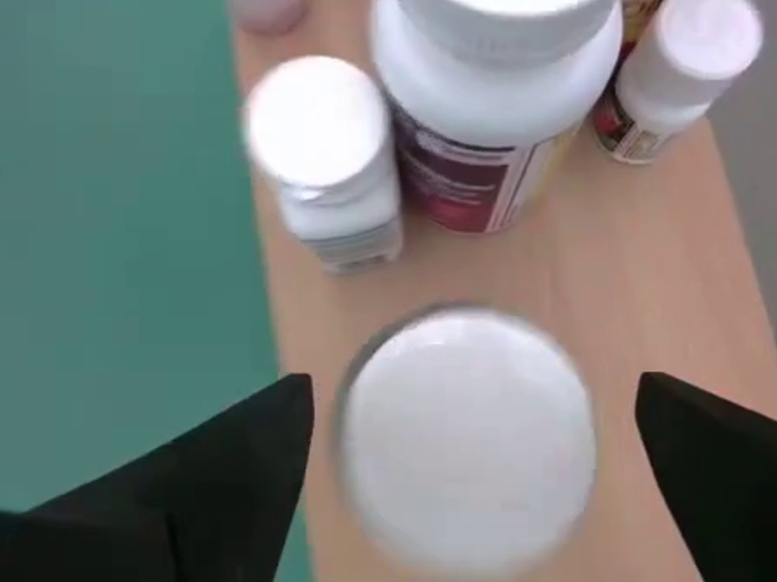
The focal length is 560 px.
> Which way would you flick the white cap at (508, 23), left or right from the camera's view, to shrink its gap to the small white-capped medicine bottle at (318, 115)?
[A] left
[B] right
A
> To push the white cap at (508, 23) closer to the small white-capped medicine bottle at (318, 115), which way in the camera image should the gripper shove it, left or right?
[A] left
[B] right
A
